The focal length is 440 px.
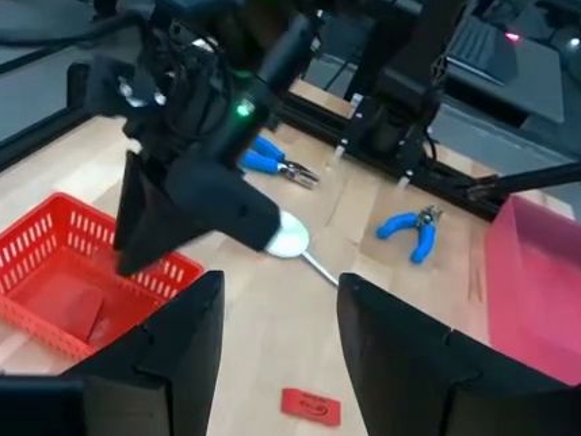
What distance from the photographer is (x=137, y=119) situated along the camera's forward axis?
0.784 feet

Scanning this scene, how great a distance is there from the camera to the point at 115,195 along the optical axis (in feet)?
1.552

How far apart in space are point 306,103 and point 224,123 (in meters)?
0.549

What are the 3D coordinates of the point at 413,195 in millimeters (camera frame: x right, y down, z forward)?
(185, -34, 695)

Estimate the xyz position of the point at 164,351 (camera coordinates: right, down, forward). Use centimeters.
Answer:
(-1.9, 2.0, 6.3)

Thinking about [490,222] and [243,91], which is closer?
[243,91]

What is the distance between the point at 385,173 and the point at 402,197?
51 mm

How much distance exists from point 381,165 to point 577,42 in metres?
3.675

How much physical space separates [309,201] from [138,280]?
0.893 ft

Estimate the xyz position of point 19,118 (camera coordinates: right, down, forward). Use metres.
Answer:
(-1.239, -0.457, 1.861)

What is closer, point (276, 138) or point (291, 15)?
point (291, 15)

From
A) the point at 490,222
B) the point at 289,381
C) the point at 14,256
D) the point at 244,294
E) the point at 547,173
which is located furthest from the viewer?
the point at 490,222

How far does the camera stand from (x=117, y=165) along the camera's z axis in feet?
1.670

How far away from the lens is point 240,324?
1.364 feet

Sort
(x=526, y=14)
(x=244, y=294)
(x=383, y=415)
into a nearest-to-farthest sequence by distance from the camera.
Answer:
(x=383, y=415), (x=244, y=294), (x=526, y=14)

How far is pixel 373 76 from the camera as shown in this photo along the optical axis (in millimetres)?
1034

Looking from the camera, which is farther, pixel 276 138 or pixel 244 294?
pixel 276 138

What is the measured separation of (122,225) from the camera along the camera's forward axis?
316 millimetres

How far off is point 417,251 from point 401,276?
47 millimetres

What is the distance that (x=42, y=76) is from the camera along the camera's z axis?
84.95 inches

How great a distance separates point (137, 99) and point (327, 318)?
1.005 feet

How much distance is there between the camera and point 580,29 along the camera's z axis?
3485 millimetres

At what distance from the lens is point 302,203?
0.584 m
